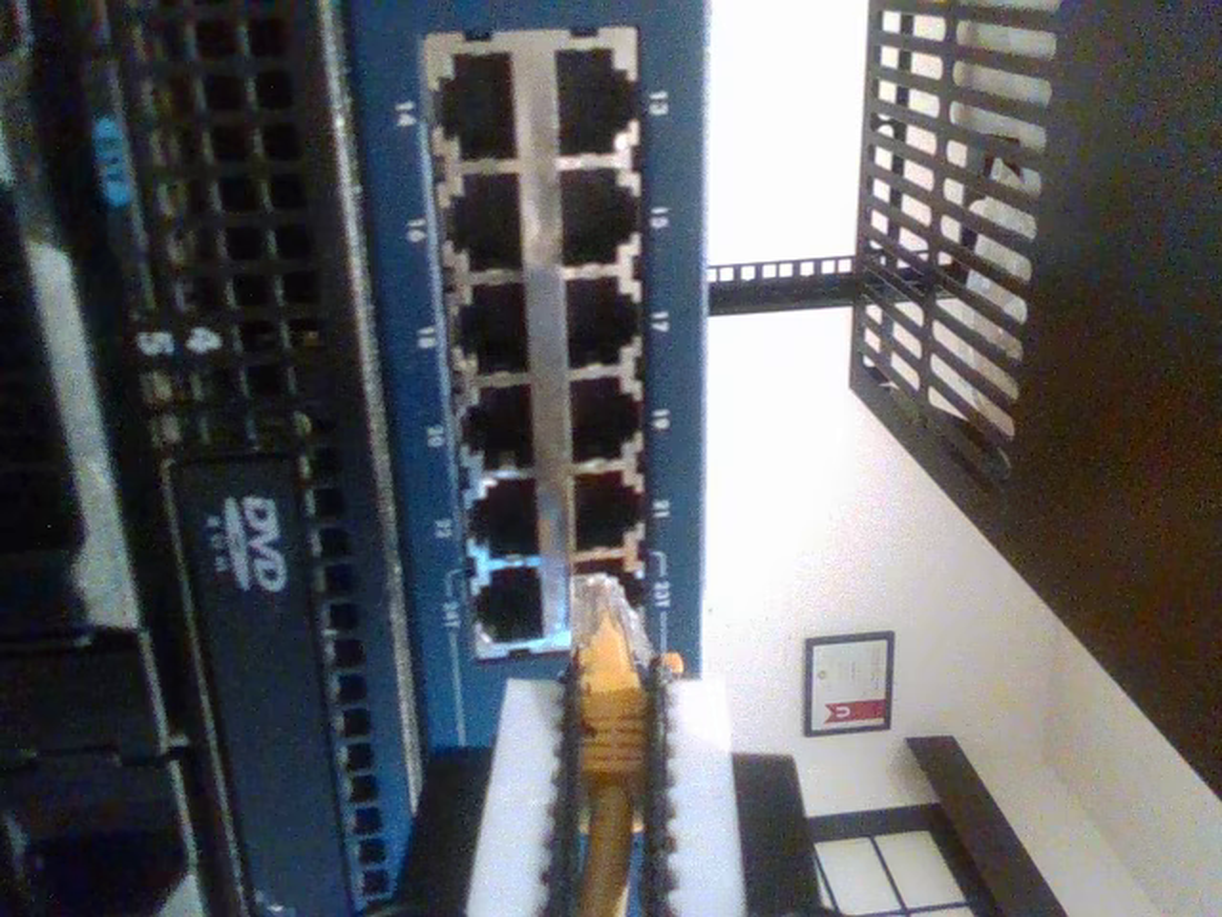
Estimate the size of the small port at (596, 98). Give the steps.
Physical size ~ 1.2 cm
Edges: (594, 50), (599, 151)
Apparent size = sqrt((599 - 594)**2 + (151 - 50)**2) = 101 px
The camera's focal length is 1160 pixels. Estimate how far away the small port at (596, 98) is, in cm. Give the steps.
Distance from the camera = focal length * physical size / apparent size = 1160 * 1.2 / 101 = 13.8 cm
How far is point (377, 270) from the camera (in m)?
0.148
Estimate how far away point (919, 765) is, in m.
3.968
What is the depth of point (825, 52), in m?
2.073
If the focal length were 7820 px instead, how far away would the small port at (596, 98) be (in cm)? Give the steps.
Distance from the camera = focal length * physical size / apparent size = 7820 * 1.2 / 101 = 92.9 cm
